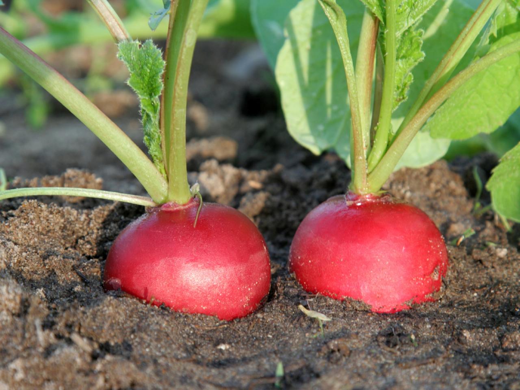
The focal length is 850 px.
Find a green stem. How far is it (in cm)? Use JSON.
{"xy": [366, 71], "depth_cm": 17.8}
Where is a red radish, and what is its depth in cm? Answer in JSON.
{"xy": [193, 261], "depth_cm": 16.6}
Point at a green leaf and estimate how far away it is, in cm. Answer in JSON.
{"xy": [146, 89], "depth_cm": 16.5}
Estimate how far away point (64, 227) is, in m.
0.189
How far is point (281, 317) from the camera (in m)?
0.170
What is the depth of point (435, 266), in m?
0.176
